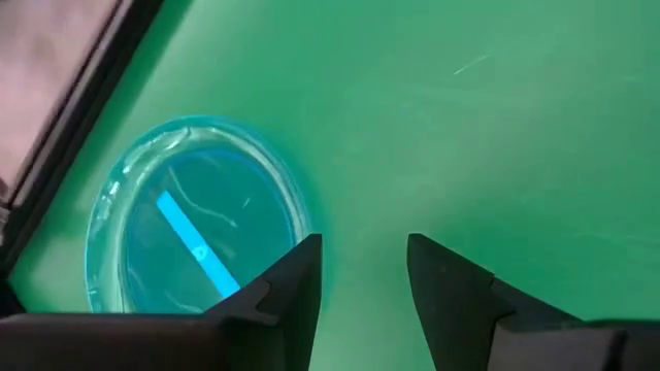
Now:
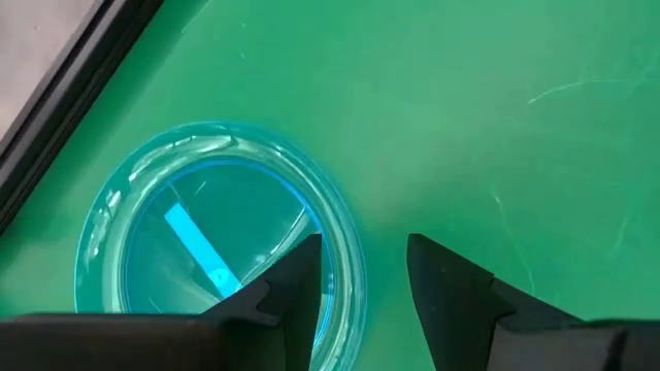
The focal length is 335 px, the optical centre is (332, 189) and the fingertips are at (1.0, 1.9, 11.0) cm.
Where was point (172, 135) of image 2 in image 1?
[162, 128]
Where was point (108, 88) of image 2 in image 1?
[117, 91]
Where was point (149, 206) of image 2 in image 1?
[142, 194]
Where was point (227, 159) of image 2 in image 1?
[208, 149]
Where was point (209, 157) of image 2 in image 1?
[192, 147]
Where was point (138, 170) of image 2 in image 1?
[132, 163]
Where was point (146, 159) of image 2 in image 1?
[137, 152]
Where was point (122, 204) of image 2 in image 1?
[120, 193]
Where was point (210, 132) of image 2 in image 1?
[194, 124]
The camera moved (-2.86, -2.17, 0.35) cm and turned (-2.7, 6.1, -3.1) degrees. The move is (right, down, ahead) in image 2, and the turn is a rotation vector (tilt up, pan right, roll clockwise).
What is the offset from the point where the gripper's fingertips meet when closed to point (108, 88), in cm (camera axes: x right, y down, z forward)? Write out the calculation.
Same point in image 1: (117, 91)
Lens distortion: small
Corrected for the turn = (117, 91) rotated by (2.7, -6.1, 3.1) degrees = (65, 51)
Shift in x = 65 − 108 = -43 px
Pixels from centre = 65 − 332 = -267 px
Depth = (focal length × move right − pixels from centre × move ahead) ÷ shift = (335 × (-2.86) − (-267) × 0.35) ÷ (-43) = (-958.1 − (-93.45)) ÷ (-43) = -864.65 ÷ (-43) = 20.1 cm
Right of the camera ≈ -13.6 cm
Down from the camera ≈ -6.1 cm
Offset = (right, down, depth) − fingertips = (-13.6, -6.1, 20.1) − (1.0, 1.9, 11.0) = (-14.6, -8.0, 9.1) cm
Between the fingers? no
